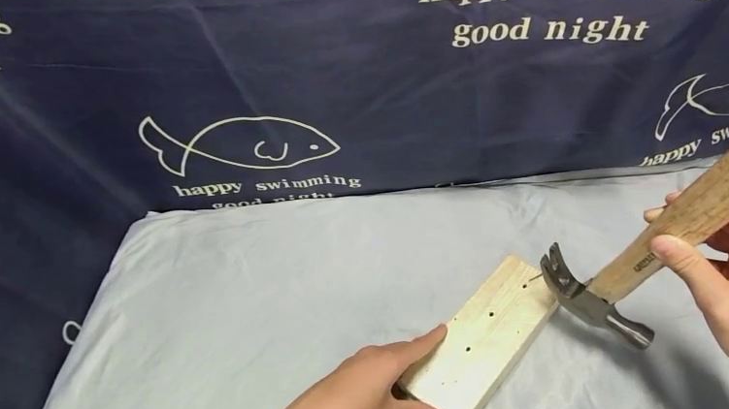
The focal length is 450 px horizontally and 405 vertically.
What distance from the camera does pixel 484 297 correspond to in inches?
19.26

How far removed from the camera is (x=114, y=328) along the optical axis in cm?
61.9

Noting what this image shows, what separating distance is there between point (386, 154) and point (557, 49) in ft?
0.833

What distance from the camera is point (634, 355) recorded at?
0.445 m

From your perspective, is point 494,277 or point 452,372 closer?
point 452,372

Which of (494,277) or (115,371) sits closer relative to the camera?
(494,277)

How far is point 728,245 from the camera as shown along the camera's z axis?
28.4 cm

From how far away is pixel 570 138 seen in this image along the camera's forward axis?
1.629 feet

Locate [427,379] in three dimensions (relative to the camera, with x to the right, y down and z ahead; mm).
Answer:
(63, 192, 446)

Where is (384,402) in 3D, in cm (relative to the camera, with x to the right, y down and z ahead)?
(1.8, 18.5, 38.9)

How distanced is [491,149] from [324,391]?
346 millimetres

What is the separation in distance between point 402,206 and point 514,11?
1.101 feet

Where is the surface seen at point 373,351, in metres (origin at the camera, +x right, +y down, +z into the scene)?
(0.010, 0.147, 0.419)

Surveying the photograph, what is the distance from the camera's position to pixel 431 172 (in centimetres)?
60.2

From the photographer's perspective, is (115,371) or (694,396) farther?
(115,371)

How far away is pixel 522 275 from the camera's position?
0.496 metres

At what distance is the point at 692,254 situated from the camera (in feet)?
0.883

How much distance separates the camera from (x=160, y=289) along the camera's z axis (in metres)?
0.645

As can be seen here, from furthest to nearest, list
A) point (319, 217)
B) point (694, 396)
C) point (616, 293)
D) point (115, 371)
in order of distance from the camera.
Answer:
point (319, 217) → point (115, 371) → point (694, 396) → point (616, 293)

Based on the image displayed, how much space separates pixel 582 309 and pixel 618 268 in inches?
2.99

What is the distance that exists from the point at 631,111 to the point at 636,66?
74 millimetres

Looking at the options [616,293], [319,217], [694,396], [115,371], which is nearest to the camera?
[616,293]

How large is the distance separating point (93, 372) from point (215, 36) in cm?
43.6
